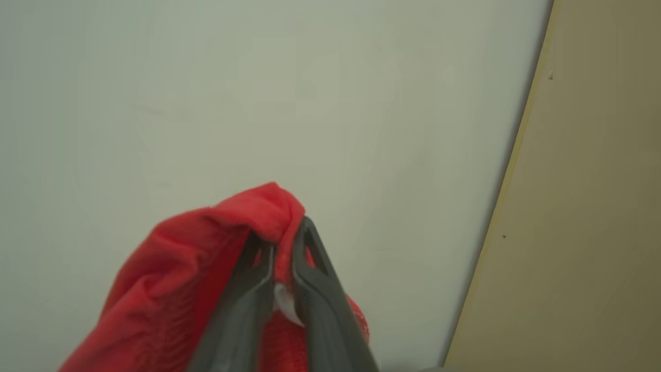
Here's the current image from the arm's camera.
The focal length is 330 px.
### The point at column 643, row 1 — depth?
The point at column 643, row 1 is at a depth of 0.537 m.

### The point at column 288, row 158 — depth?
The point at column 288, row 158 is at a depth of 0.480 m.

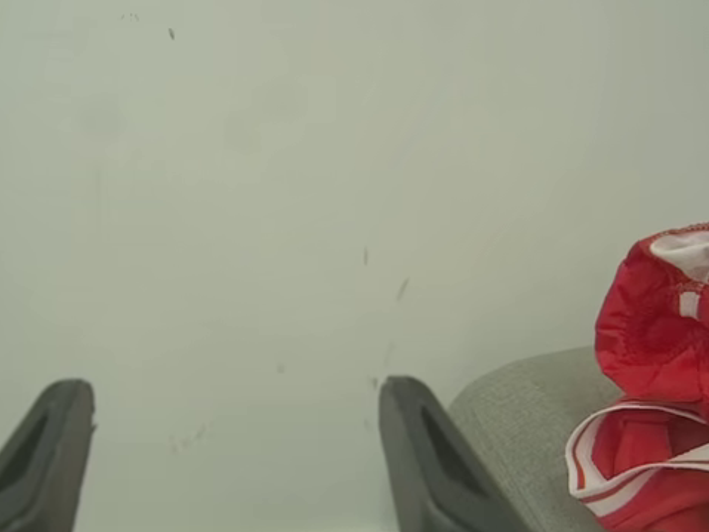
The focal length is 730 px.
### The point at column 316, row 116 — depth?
The point at column 316, row 116 is at a depth of 0.627 m.

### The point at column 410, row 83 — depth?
The point at column 410, row 83 is at a depth of 0.626 m.

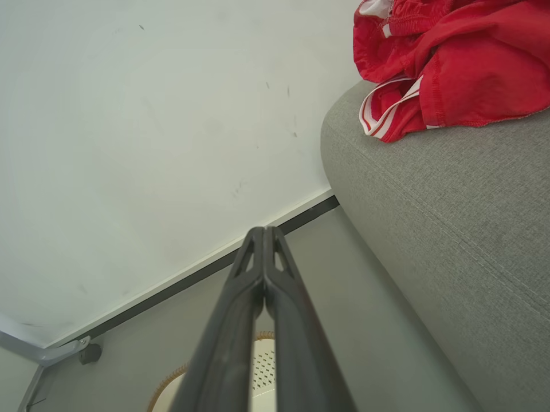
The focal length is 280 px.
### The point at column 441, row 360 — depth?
The point at column 441, row 360 is at a depth of 0.419 m.

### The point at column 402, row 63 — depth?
The point at column 402, row 63 is at a depth of 0.300 m.

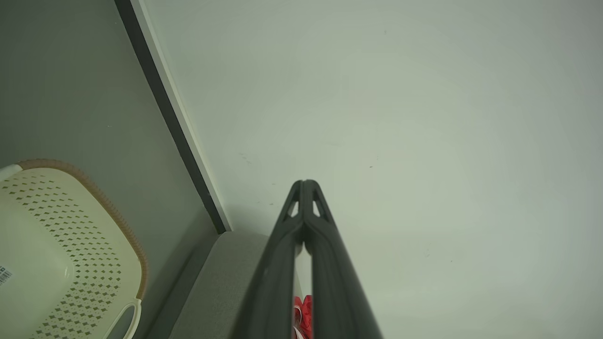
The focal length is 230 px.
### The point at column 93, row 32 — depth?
The point at column 93, row 32 is at a depth of 0.444 m.

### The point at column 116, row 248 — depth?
The point at column 116, row 248 is at a depth of 0.373 m.

